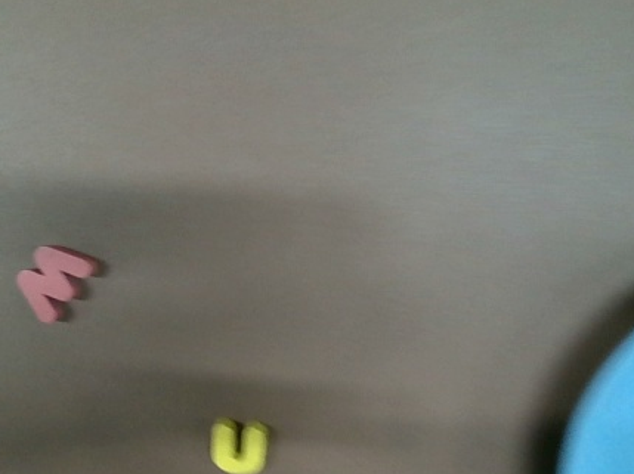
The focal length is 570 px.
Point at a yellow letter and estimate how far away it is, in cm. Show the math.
Location: (240, 446)
Edges: (212, 445), (266, 450)
Span in the image = √((266 − 212)² + (450 − 445)²) = 54 px
True span ≈ 2.6 cm
Distance from the camera = focal length × true span ÷ span in the image = 570 × 2.6 ÷ 54 = 27.4 cm
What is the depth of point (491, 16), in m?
0.220
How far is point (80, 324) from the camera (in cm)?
26.1
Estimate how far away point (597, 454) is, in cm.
24.9
